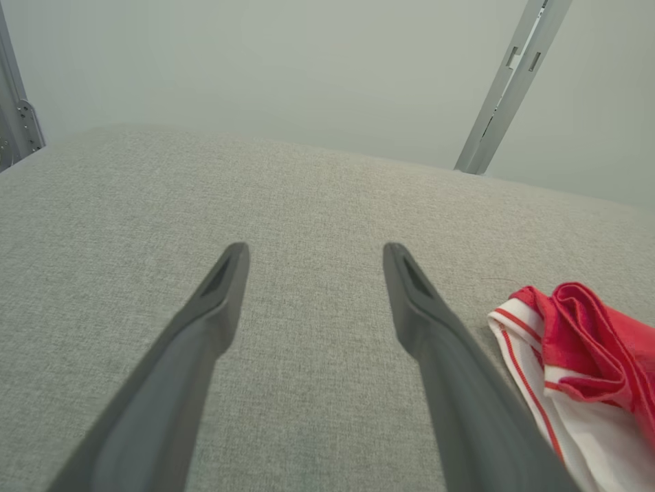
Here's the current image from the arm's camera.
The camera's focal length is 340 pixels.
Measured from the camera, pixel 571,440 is 18.8 centimeters away.
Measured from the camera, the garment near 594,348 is 18.2 centimeters away.
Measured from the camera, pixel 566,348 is 19.2 centimeters away.
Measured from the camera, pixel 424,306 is 7.9 centimeters away.
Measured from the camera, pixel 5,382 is 15.2 centimeters away.
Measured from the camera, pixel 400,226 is 30.4 centimeters away.
